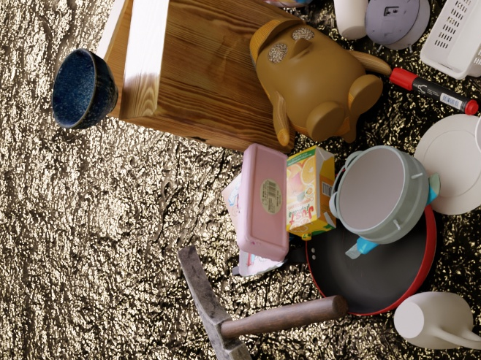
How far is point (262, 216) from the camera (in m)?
0.963
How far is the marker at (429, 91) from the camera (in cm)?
91.2
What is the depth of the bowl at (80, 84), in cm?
94.8
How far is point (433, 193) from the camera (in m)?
0.859
